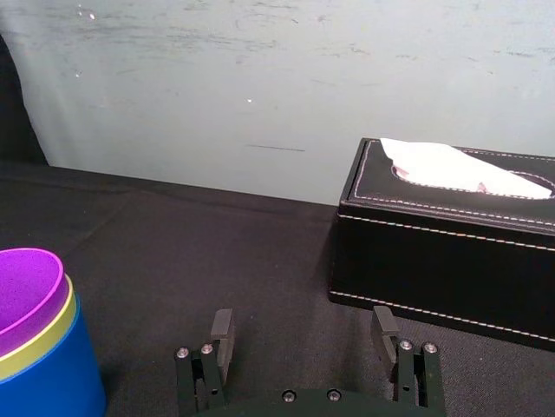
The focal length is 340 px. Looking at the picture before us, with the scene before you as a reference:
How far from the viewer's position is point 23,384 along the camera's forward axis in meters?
0.14

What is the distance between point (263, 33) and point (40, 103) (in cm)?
59.0

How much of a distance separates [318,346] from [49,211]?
1.154ft

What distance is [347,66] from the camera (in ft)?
1.83

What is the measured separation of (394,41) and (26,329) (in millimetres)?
563

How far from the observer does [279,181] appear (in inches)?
27.98

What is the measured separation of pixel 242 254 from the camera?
33.1 cm

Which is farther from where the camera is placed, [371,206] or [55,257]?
[371,206]

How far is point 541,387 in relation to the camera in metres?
0.22

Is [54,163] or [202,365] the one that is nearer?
[202,365]

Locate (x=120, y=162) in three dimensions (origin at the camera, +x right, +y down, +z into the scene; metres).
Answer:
(-0.387, -0.124, 0.823)

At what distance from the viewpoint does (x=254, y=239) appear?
0.35m

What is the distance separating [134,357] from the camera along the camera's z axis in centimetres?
23.9

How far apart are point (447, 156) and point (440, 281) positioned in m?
0.09

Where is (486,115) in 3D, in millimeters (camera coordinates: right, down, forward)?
(324, -156, 533)

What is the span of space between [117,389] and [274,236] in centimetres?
19.1

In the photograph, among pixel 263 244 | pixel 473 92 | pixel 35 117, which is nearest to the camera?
pixel 263 244

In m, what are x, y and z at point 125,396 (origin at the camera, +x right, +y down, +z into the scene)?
(-0.099, 0.116, 0.215)

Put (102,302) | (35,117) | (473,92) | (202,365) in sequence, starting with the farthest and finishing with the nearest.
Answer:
(35,117), (473,92), (102,302), (202,365)

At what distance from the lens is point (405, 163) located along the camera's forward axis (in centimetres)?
25.6

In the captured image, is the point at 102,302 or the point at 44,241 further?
the point at 44,241

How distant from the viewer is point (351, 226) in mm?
233

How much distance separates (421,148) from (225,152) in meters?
0.51
